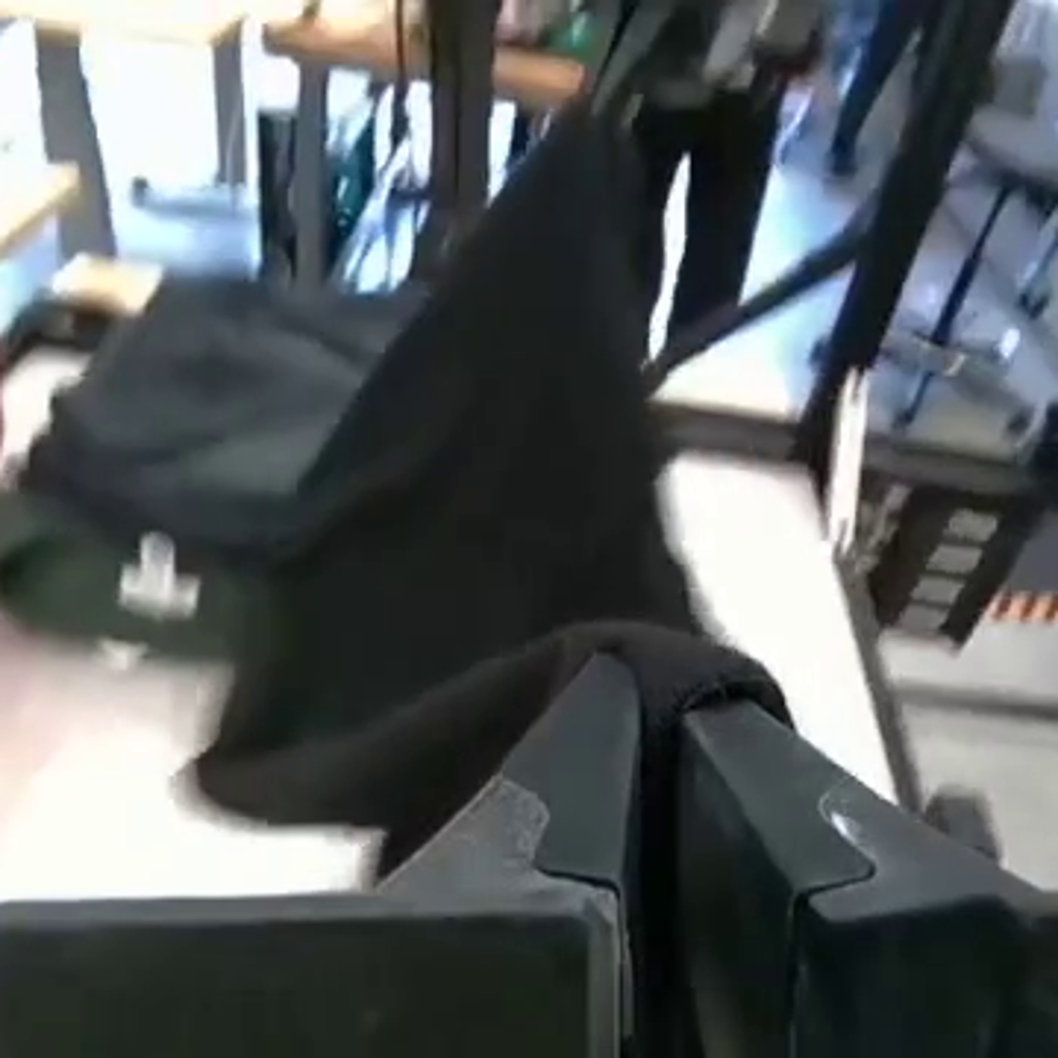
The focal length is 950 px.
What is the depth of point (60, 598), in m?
0.589
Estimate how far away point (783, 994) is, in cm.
6.2
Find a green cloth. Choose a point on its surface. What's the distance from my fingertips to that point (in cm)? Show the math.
Where the fingertips would meet: pixel (646, 705), depth ≈ 11.0 cm
Green cloth: pixel (57, 571), depth ≈ 58.5 cm
Forward = object depth − fingertip depth = 58.5 − 11.0 = 47.5 cm
Right of the fingertips ≈ -32.0 cm
Down from the fingertips ≈ 0.1 cm
Straight-line distance = √(forward² + right² + down²) = √(47.5² + (-32.0)² + 0.1²) = 57.3 cm
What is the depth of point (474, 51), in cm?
69.9
